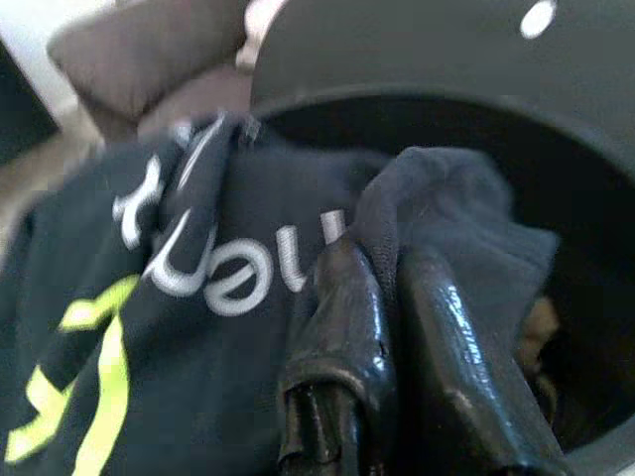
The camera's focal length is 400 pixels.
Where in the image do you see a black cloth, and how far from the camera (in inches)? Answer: <149, 326>, 3.7 inches
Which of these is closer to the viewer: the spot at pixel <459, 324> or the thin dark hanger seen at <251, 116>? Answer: I'd need a view that shows the thin dark hanger, and this one doesn't.
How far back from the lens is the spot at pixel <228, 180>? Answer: The camera depth at the spot at pixel <228, 180> is 5.3 inches.
